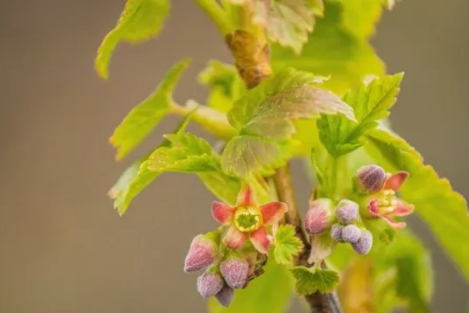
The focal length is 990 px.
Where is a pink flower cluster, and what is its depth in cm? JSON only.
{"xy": [232, 247], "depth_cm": 11.5}
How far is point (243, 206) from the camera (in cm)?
11.7
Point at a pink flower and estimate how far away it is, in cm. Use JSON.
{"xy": [247, 220], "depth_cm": 11.6}
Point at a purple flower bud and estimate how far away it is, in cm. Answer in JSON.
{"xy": [201, 253], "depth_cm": 11.5}
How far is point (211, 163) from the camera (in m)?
0.120
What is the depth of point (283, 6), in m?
0.115
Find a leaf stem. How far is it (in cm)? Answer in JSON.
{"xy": [207, 118], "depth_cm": 13.4}
